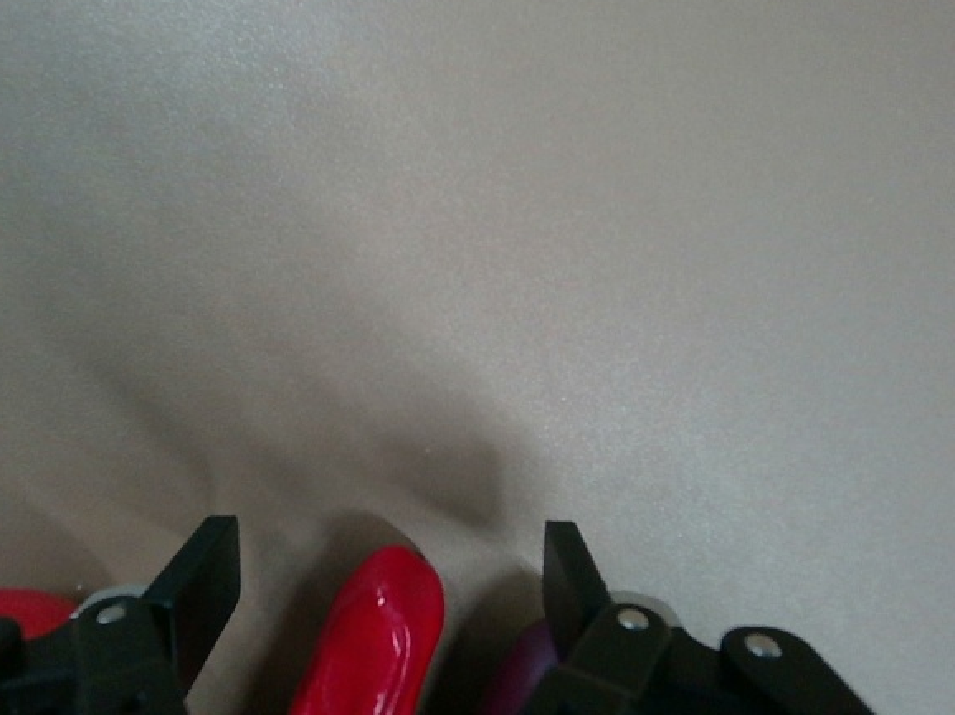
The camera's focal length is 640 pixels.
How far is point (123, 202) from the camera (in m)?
0.154
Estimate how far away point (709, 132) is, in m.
0.164
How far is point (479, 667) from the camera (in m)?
0.170
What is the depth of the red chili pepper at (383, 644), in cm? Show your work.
True size: about 2.4 cm
Edge pixels: (326, 621), (430, 663)
Size in pixels = sqrt((430 - 326)^2 + (663 - 621)^2) = 112 px
Distance from the camera = focal length * true size / size in pixels = 640 * 2.4 / 112 = 13.7 cm
